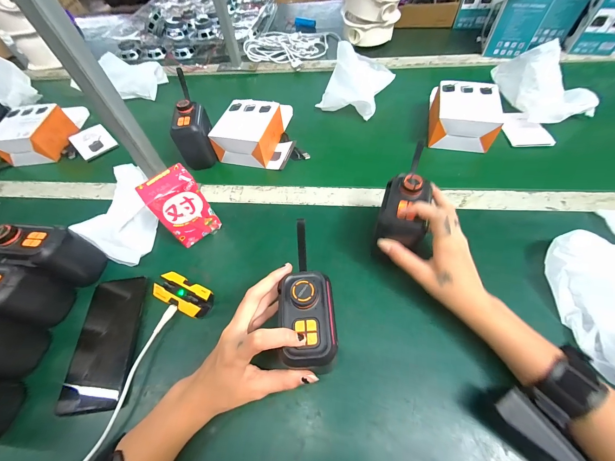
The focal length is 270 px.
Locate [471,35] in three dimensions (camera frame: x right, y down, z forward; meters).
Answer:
(0.453, -0.539, 0.734)

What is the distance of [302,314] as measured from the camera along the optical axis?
0.805ft

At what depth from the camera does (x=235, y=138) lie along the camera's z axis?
466mm

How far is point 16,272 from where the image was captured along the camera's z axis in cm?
30.1

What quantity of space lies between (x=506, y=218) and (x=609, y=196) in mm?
168

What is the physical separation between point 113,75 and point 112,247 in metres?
0.522

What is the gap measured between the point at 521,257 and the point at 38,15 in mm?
601

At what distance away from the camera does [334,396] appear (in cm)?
29.2

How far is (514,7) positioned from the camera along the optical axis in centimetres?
57.2

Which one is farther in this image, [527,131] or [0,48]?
[0,48]

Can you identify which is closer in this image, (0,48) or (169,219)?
(169,219)

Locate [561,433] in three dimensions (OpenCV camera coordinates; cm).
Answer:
(21.6, 17.2, 22.6)

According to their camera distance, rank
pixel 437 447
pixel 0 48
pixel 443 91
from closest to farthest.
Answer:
pixel 437 447
pixel 443 91
pixel 0 48

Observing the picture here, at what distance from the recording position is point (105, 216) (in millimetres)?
416

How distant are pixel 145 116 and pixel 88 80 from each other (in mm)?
412

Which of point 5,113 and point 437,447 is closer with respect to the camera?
point 437,447

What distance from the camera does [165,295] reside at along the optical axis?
34.7 cm

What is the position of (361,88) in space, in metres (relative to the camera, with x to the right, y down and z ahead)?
(0.119, -0.312, 0.583)

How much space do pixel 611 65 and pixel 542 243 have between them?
670 mm

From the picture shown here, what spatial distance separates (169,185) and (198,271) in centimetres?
13.0

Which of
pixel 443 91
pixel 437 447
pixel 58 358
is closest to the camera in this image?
pixel 437 447

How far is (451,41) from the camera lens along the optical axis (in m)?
0.751

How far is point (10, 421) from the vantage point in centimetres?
29.7
